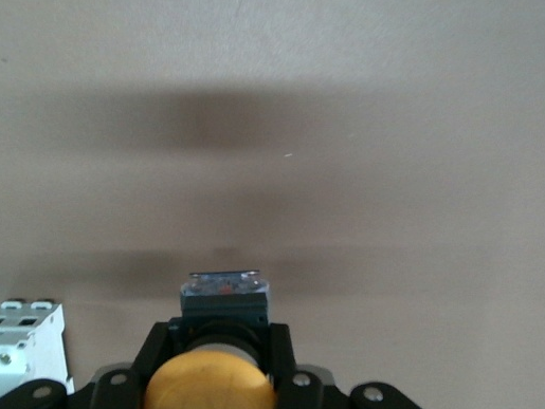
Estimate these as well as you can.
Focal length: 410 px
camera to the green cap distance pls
No green cap in view, so I can't say.

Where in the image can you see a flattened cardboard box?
I can't see the flattened cardboard box here.

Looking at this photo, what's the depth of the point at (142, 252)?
That's 22.0 cm.

